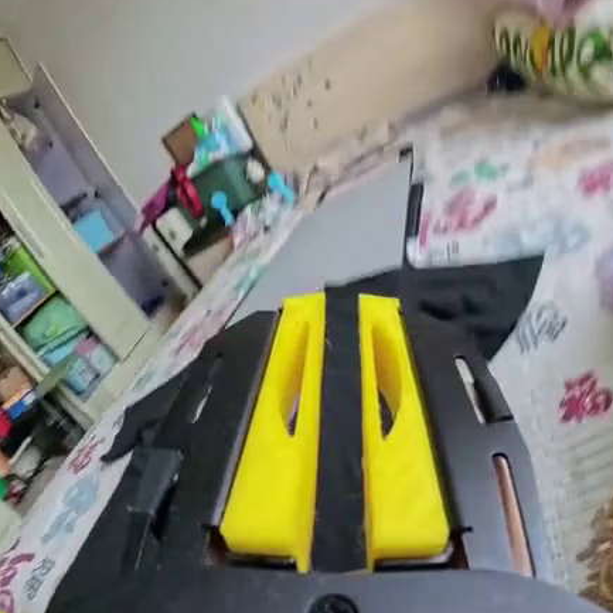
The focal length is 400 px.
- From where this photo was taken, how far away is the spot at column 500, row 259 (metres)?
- around 0.611 m
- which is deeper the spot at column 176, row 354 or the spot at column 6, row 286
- the spot at column 6, row 286
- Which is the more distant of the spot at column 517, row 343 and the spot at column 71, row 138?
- the spot at column 71, row 138
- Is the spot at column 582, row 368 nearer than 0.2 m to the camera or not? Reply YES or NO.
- NO
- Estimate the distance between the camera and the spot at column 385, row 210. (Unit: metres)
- around 1.096 m
